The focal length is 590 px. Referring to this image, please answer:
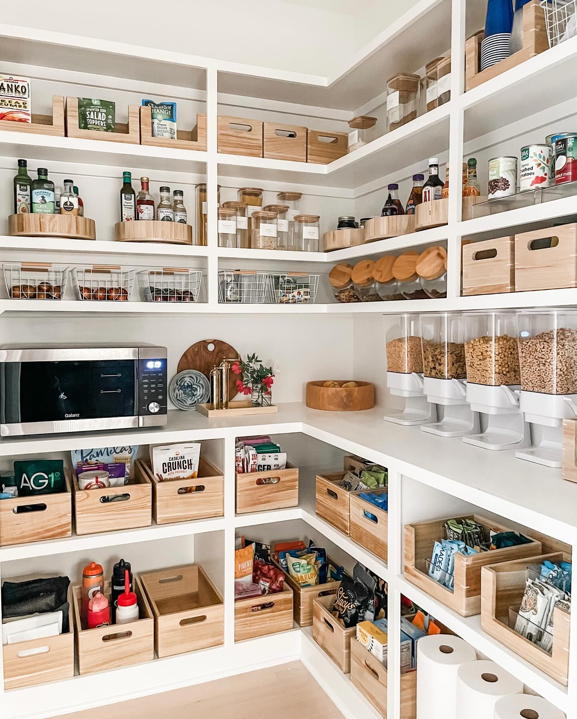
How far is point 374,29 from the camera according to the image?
8.87 feet

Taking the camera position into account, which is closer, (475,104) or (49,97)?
(475,104)

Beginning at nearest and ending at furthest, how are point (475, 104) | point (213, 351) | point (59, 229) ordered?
1. point (475, 104)
2. point (59, 229)
3. point (213, 351)

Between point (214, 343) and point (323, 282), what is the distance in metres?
0.58

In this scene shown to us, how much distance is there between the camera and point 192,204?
2576mm

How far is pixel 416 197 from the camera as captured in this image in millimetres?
2152

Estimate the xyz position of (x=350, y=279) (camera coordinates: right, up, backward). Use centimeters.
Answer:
(26, 33, -248)

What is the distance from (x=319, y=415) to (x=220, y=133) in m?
1.20

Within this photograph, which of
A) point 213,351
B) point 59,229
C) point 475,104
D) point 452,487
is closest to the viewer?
point 452,487

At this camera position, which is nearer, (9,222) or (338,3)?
(9,222)

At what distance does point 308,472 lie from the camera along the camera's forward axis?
282 cm

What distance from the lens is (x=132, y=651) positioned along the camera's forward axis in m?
2.13

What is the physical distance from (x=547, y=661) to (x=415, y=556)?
485 millimetres

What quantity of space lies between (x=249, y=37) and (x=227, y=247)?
104 centimetres

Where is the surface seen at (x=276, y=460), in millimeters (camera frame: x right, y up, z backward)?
(-47, -397, -2342)

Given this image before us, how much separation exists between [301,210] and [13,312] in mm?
1329

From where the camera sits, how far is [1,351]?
1.95 metres

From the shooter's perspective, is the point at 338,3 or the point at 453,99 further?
the point at 338,3

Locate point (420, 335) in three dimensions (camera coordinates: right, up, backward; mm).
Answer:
(468, 87, -2109)

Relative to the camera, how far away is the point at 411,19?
1923 mm

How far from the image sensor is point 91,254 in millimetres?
2439

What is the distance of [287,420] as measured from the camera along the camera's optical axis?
2.35m

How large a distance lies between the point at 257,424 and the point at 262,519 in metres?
0.37
